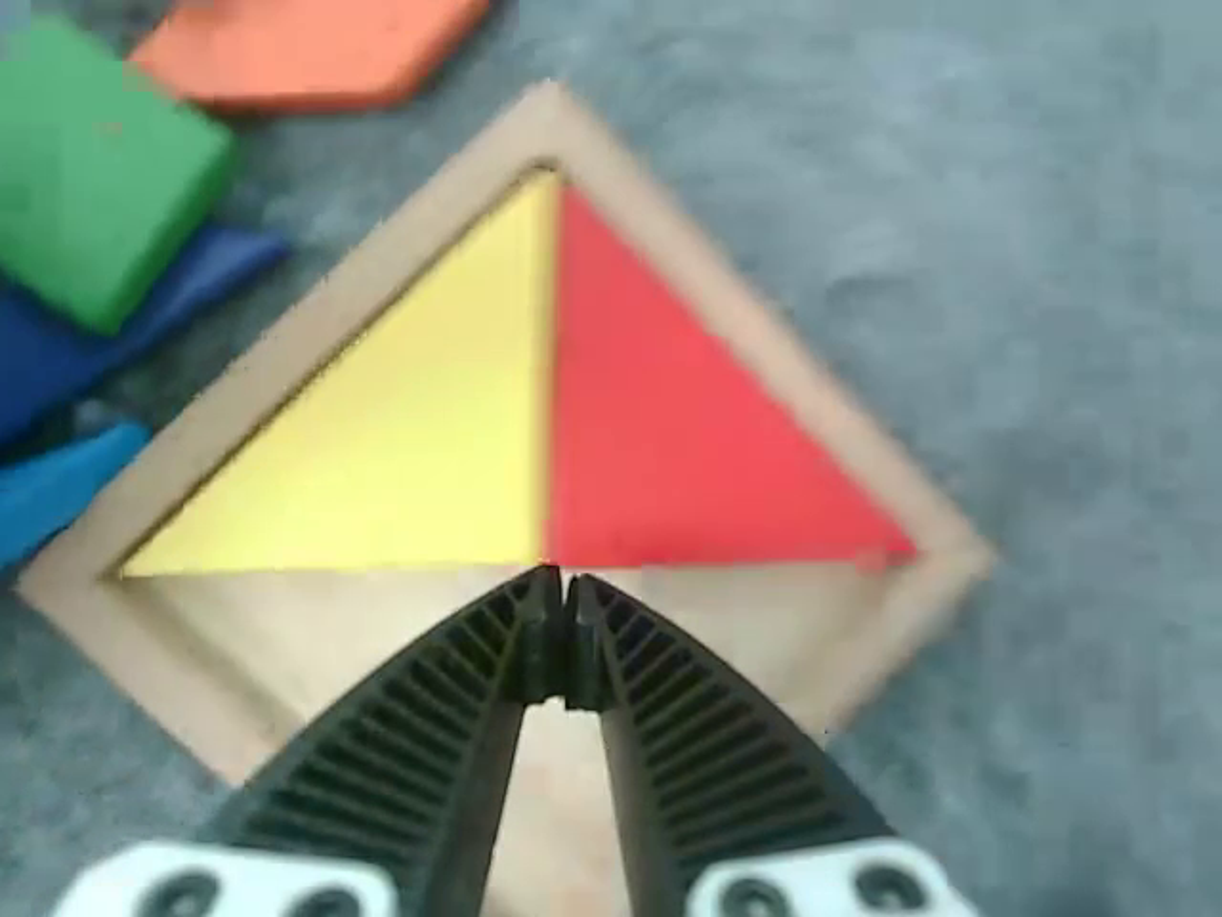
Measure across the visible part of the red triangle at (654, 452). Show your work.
Actual size ≈ 4.7 cm
Endpoints: (549, 554), (743, 367)
Size in pixels = √((743 - 549)² + (554 - 367)²) = 269 px
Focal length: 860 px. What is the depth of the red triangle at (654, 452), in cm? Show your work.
Distance from the camera = focal length × actual size / size in pixels = 860 × 4.7 / 269 = 15.0 cm
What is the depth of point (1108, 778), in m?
0.169
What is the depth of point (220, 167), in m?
0.135
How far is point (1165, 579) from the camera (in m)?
0.169
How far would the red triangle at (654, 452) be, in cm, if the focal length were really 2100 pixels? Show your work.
Distance from the camera = focal length × actual size / size in pixels = 2100 × 4.7 / 269 = 36.7 cm
